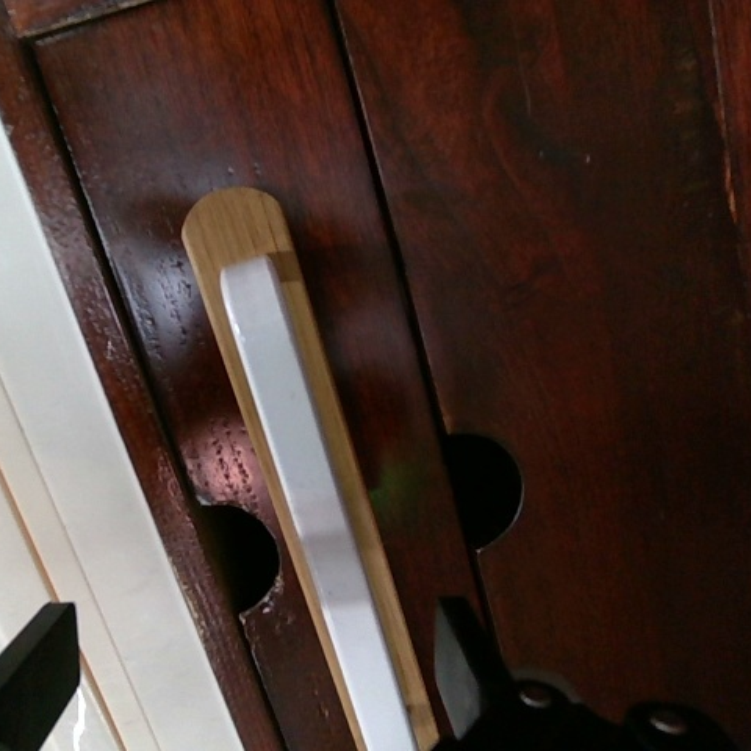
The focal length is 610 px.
What's the horizontal offset of the white handle bar seen at (294, 454) from the tool tip in this view? I need it in centimetres. -> Right by 1.1 cm.
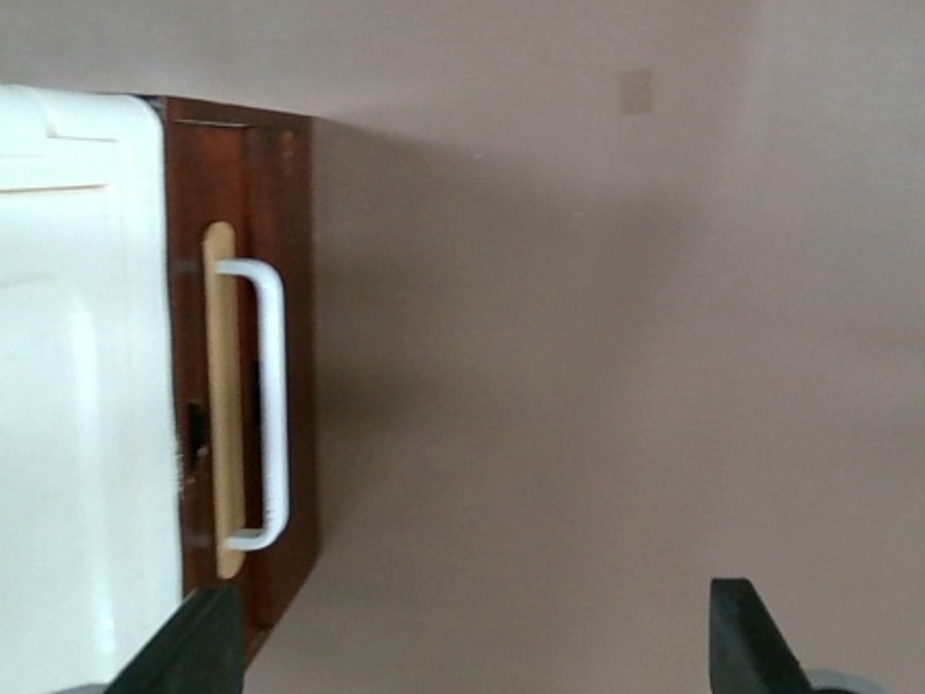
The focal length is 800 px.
What's the horizontal offset of the handle seen at (265, 401) from the tool tip in this view? I need it in centimetres. -> Left by 13.3 cm.
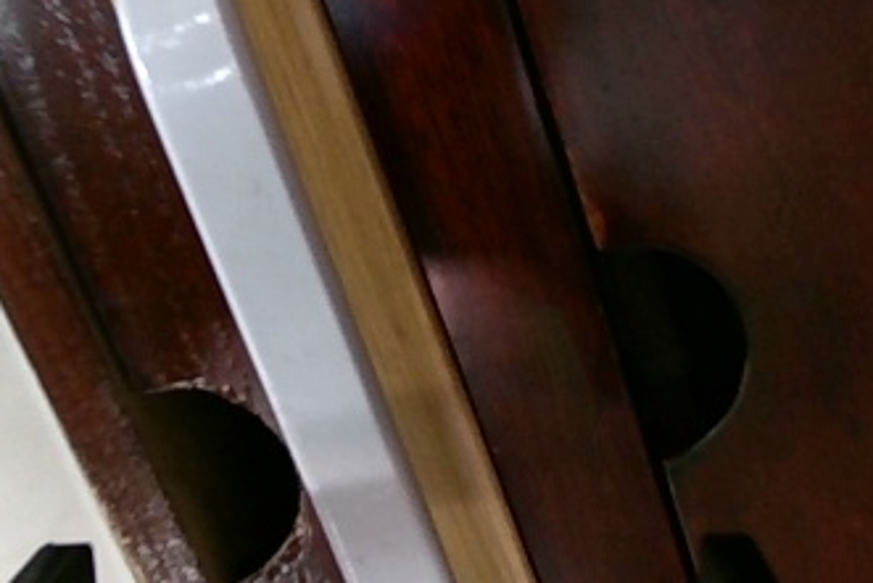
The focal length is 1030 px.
What's the horizontal offset of the white handle seen at (272, 320) from the tool tip in this view? I need it in centimetres. -> Left by 1.4 cm.
